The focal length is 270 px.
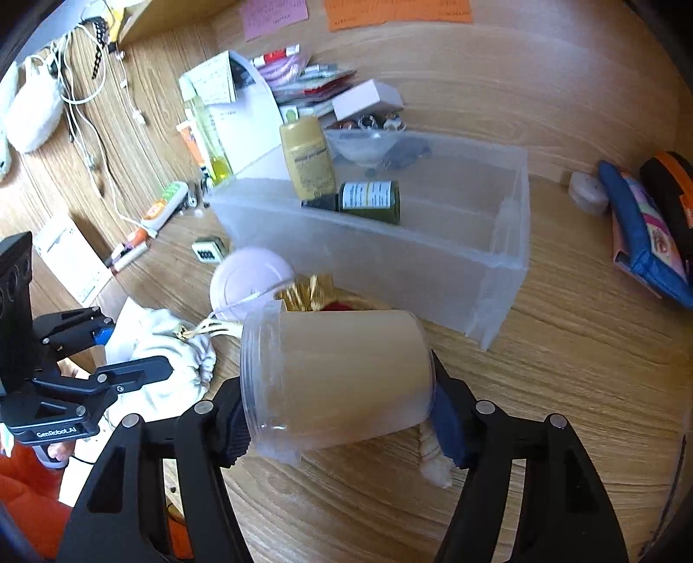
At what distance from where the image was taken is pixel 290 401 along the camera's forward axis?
0.073m

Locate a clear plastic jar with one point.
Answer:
[341, 376]

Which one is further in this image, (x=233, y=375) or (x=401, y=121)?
(x=401, y=121)

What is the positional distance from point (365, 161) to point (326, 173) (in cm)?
5.5

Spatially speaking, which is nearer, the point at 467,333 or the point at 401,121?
the point at 467,333

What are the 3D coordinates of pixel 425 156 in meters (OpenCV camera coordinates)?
(0.083, -0.132, 0.237)

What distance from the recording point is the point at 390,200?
21.6 centimetres

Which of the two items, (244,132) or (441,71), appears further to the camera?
(244,132)

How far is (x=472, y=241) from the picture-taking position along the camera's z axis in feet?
0.718

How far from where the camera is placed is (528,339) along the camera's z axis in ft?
0.494

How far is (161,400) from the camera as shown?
0.457 feet

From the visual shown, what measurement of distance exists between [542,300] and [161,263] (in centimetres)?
41.9

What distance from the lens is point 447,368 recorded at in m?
0.153

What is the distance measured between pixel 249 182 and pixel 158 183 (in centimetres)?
27.9

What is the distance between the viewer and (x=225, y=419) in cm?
7.0

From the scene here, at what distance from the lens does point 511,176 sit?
19.8cm

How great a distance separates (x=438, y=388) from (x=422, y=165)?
232mm

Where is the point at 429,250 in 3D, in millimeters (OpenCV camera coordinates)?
(42, -18, 125)

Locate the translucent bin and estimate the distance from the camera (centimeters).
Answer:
(502, 269), 10.4 centimeters
